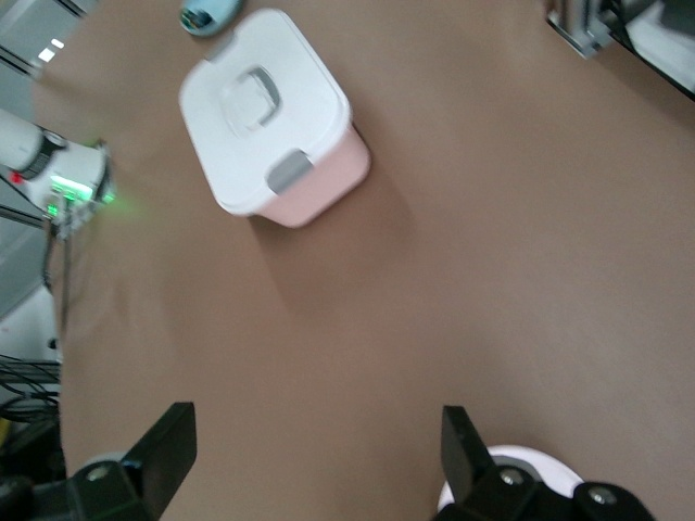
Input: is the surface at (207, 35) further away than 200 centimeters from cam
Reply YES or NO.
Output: NO
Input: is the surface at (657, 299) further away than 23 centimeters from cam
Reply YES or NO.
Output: YES
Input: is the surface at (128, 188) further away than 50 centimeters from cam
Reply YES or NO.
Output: YES
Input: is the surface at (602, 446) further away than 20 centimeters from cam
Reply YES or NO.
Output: YES
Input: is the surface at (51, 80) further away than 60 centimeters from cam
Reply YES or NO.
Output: YES
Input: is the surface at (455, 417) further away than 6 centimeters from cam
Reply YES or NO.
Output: YES
